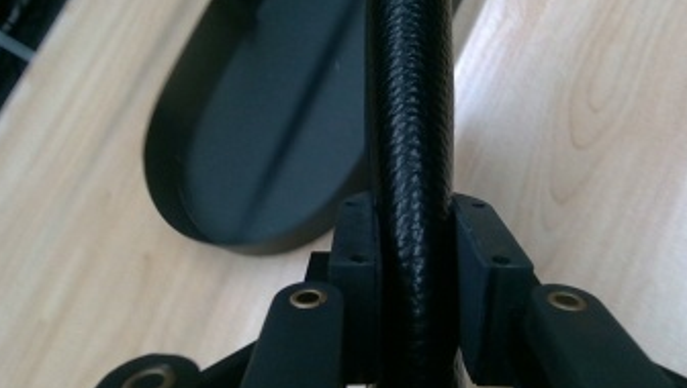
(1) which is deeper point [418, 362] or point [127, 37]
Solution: Point [127, 37]
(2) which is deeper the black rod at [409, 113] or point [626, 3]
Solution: Point [626, 3]
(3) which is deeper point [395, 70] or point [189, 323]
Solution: Point [189, 323]
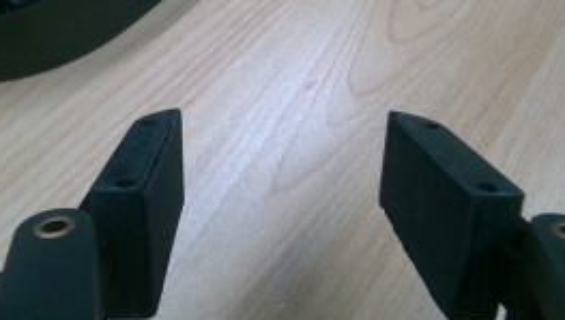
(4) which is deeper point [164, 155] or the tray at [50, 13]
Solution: The tray at [50, 13]
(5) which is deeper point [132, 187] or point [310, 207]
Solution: Point [310, 207]
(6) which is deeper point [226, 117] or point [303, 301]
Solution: Point [226, 117]
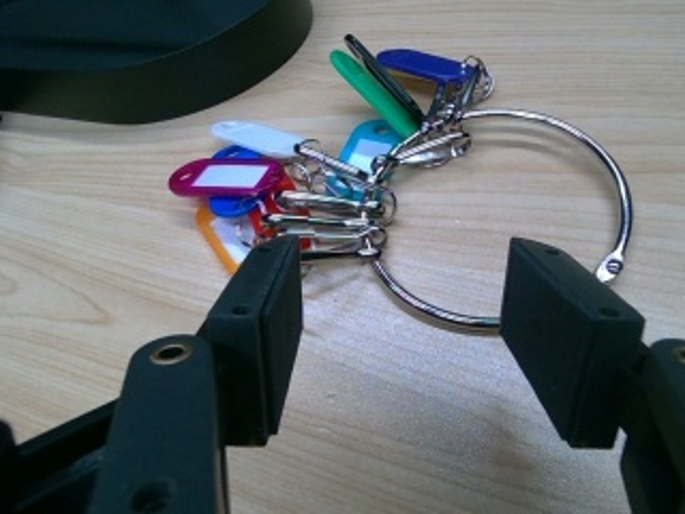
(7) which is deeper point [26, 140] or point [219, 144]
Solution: Point [26, 140]
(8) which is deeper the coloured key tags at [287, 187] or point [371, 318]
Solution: The coloured key tags at [287, 187]
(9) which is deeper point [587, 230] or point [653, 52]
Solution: Point [653, 52]
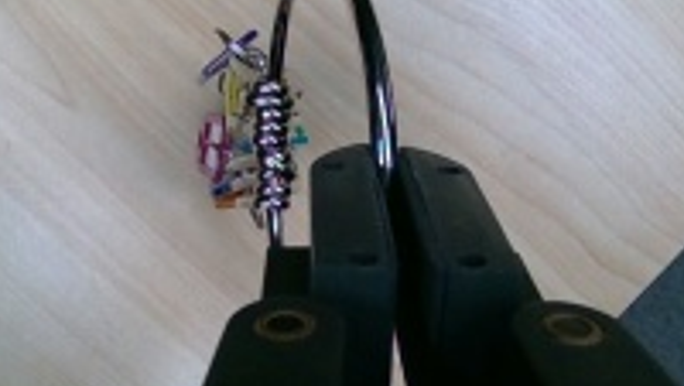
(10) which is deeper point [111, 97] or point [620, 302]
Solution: Point [620, 302]
